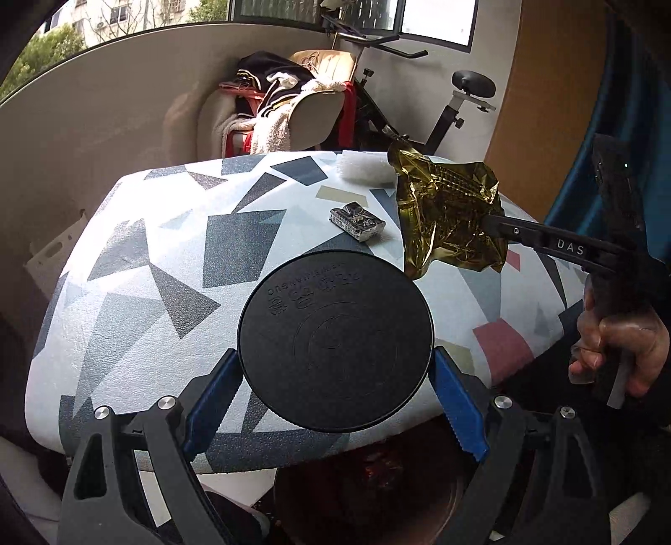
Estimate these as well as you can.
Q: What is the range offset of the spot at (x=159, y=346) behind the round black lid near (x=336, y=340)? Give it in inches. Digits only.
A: 3.4
